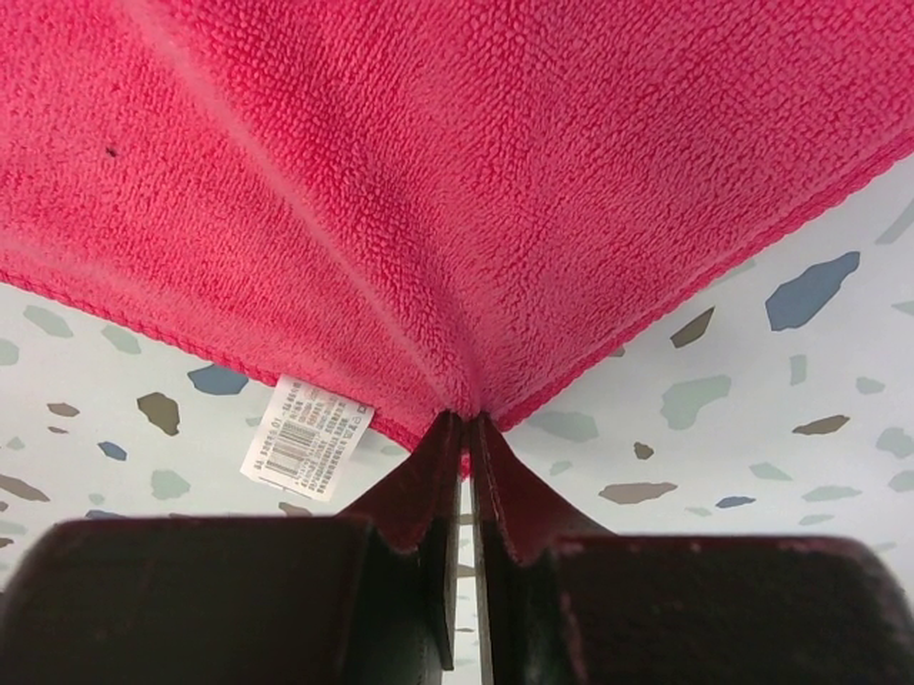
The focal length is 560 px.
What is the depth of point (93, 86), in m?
0.091
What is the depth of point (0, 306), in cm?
12.8
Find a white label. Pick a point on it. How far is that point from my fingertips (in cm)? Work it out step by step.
Where the fingertips would meet: pixel (463, 418), depth ≈ 14.9 cm
White label: pixel (309, 431), depth ≈ 14.3 cm
Forward = object depth - fingertip depth = 14.3 - 14.9 = -0.6 cm
Right of the fingertips ≈ -3.9 cm
Down from the fingertips ≈ 0.3 cm
Total distance = √(forward² + right² + down²) = √((-0.6)² + (-3.9)² + 0.3²) = 4.0 cm
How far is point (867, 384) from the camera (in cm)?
13.3
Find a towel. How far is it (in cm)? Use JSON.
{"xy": [417, 207], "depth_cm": 10.4}
